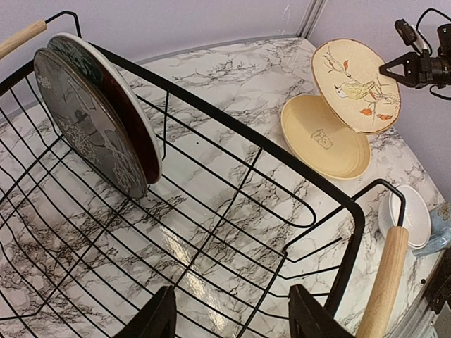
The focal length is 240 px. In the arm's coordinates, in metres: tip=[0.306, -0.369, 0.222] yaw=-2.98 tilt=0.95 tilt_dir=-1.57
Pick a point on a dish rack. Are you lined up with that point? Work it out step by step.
Dish rack: at (57, 248)
Going straight down, the gripper lands at: (199, 297)
Gap right in the image ~ -0.205 m
Gap up in the image ~ 0.043 m
Image right, in the arm's axes = (cos(yaw), sin(yaw)) = (cos(-2.98), sin(-2.98)) = (-0.987, -0.161)
Image up, in the arm's axes = (-sin(yaw), cos(yaw)) = (0.161, -0.987)
Move = gap right * image right + gap up * image up = -0.205 * (-0.987, -0.161) + 0.043 * (0.161, -0.987) = (0.209, -0.009) m
Target = tip + move = (0.306, -0.369) + (0.209, -0.009) = (0.515, -0.378) m
Length of the move = sqrt(0.209**2 + (-0.009)**2) = 0.209 m
Lined up (within 0.02 m)? 0.209 >= 0.02, so no
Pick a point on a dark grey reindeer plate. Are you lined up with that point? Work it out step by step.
Dark grey reindeer plate: at (83, 115)
Going straight down, the gripper lands at: (199, 297)
Gap right in the image ~ -0.146 m
Gap up in the image ~ 0.168 m
Image right, in the arm's axes = (cos(yaw), sin(yaw)) = (cos(-2.98), sin(-2.98)) = (-0.987, -0.161)
Image up, in the arm's axes = (-sin(yaw), cos(yaw)) = (0.161, -0.987)
Move = gap right * image right + gap up * image up = -0.146 * (-0.987, -0.161) + 0.168 * (0.161, -0.987) = (0.171, -0.142) m
Target = tip + move = (0.306, -0.369) + (0.171, -0.142) = (0.477, -0.511) m
Length of the move = sqrt(0.171**2 + (-0.142)**2) = 0.222 m
Lined up (within 0.02 m)? 0.222 >= 0.02, so no
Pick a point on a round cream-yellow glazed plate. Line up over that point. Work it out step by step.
Round cream-yellow glazed plate: at (337, 151)
Going straight down, the gripper lands at: (199, 297)
Gap right in the image ~ 0.253 m
Gap up in the image ~ 0.248 m
Image right, in the arm's axes = (cos(yaw), sin(yaw)) = (cos(-2.98), sin(-2.98)) = (-0.987, -0.161)
Image up, in the arm's axes = (-sin(yaw), cos(yaw)) = (0.161, -0.987)
Move = gap right * image right + gap up * image up = 0.253 * (-0.987, -0.161) + 0.248 * (0.161, -0.987) = (-0.210, -0.286) m
Target = tip + move = (0.306, -0.369) + (-0.210, -0.286) = (0.096, -0.655) m
Length of the move = sqrt((-0.210)**2 + (-0.286)**2) = 0.355 m
Lined up before the move (within 0.02 m)? 0.355 >= 0.02, so no
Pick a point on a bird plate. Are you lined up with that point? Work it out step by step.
Bird plate: at (362, 96)
Going straight down, the gripper lands at: (199, 297)
Gap right in the image ~ 0.275 m
Gap up in the image ~ 0.312 m
Image right, in the arm's axes = (cos(yaw), sin(yaw)) = (cos(-2.98), sin(-2.98)) = (-0.987, -0.161)
Image up, in the arm's axes = (-sin(yaw), cos(yaw)) = (0.161, -0.987)
Move = gap right * image right + gap up * image up = 0.275 * (-0.987, -0.161) + 0.312 * (0.161, -0.987) = (-0.221, -0.352) m
Target = tip + move = (0.306, -0.369) + (-0.221, -0.352) = (0.085, -0.721) m
Length of the move = sqrt((-0.221)**2 + (-0.352)**2) = 0.416 m
Lined up (within 0.02 m)? 0.416 >= 0.02, so no
